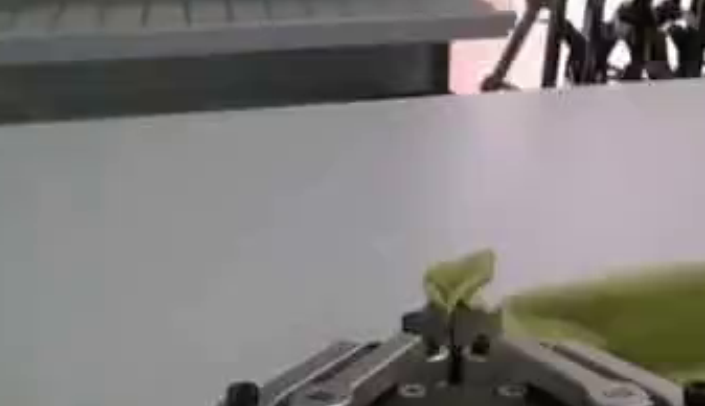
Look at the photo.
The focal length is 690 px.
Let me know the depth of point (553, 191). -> 15.9 in
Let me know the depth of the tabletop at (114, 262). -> 13.4 in
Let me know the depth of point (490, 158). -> 17.4 in
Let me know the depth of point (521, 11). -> 55.3 in
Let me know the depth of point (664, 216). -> 14.9 in
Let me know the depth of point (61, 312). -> 12.2 in
